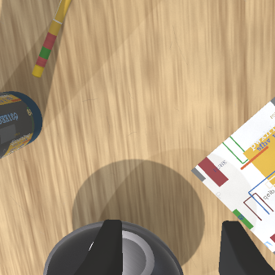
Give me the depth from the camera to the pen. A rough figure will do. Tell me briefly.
About 9 in.
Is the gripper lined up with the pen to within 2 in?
nope
